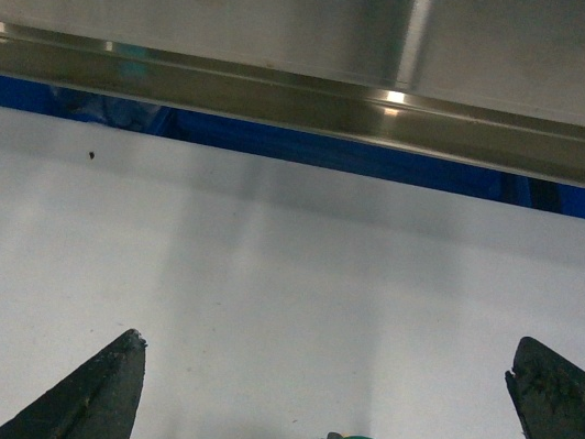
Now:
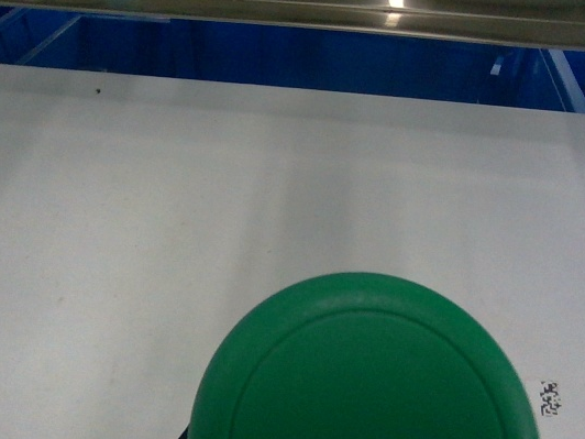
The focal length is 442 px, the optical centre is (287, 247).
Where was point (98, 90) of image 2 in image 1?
[91, 154]
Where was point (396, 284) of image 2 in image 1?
on the gripper
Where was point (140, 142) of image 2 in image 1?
[141, 237]
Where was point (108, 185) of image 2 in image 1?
[99, 300]
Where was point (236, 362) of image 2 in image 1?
on the gripper
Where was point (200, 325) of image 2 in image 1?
out of view
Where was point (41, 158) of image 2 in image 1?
[18, 253]
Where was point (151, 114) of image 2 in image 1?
[156, 196]
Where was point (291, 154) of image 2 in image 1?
[328, 270]
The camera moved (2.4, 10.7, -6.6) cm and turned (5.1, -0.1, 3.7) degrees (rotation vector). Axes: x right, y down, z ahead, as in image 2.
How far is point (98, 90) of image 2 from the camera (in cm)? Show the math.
Same point in image 1: (91, 154)
Lens distortion: small
Without the rotation = (91, 154) rotated by (-5.1, 0.1, -3.7) degrees = (90, 207)
Parallax in y = 207 − 90 = 117 px
Pixels from centre = 207 − 247 = -40 px
Depth = (focal length × move down − pixels from centre × move ahead) / parallax = (442 × 10.7 − (-40) × (-6.6)) / 117 = (4729.4 − 264) / 117 = 4465.4 / 117 = 38.2 cm
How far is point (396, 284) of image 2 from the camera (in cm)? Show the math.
Same point in image 1: it moves with the camera, so can't triangulate
Depth ≈ 7.4 cm
